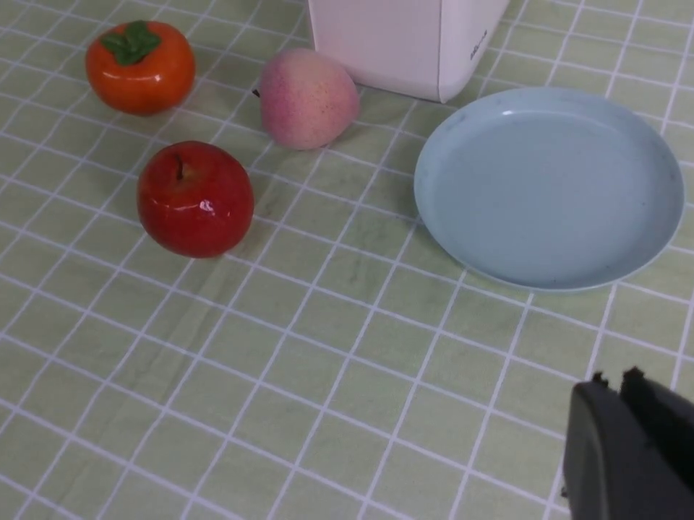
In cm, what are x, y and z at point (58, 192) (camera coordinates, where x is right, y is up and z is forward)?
(-24.1, 5.6, 55.5)

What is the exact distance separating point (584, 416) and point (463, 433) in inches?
12.36

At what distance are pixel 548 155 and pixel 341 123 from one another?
162 millimetres

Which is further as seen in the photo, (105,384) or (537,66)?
(537,66)

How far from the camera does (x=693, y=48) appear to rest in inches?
21.66

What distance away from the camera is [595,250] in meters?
0.45

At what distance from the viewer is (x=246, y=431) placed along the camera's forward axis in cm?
41.5

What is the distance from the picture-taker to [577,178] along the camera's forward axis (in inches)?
19.21

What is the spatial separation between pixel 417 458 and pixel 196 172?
0.24m

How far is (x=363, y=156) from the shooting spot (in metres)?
0.53

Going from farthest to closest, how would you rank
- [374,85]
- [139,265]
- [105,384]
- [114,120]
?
[114,120] → [374,85] → [139,265] → [105,384]

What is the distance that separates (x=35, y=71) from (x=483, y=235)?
0.47m

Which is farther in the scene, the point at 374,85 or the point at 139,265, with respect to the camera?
the point at 374,85

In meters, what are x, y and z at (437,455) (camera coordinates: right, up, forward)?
(0.054, -0.118, 0.391)

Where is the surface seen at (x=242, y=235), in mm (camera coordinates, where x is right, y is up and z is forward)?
(-76, 18, 477)

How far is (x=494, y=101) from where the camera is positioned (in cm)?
52.3

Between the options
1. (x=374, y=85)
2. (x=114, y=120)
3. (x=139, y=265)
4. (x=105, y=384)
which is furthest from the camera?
(x=114, y=120)

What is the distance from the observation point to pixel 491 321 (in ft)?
1.43

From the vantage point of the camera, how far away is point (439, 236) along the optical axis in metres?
0.46

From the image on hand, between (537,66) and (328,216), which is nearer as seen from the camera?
(328,216)

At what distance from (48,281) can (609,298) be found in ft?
1.34

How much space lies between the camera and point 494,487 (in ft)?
1.24

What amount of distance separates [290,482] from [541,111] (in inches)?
13.43
